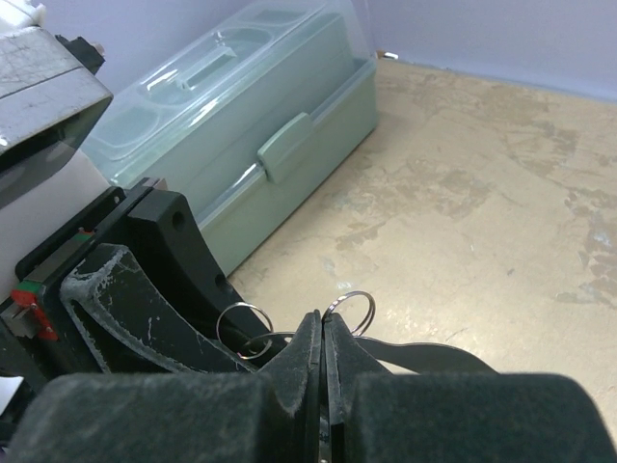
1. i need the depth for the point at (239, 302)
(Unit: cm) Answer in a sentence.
The camera is separated from the point at (239, 302) by 17.4 centimeters.
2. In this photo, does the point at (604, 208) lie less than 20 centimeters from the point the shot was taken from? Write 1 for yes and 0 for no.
0
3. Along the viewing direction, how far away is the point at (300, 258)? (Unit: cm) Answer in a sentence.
The point at (300, 258) sits 56.7 centimeters from the camera.
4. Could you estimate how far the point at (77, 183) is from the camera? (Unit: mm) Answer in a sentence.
The distance from the camera to the point at (77, 183) is 146 millimeters.
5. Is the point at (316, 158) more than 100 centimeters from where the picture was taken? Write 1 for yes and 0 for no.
0
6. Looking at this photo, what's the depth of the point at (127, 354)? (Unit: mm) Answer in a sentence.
The camera is separated from the point at (127, 354) by 143 millimeters.
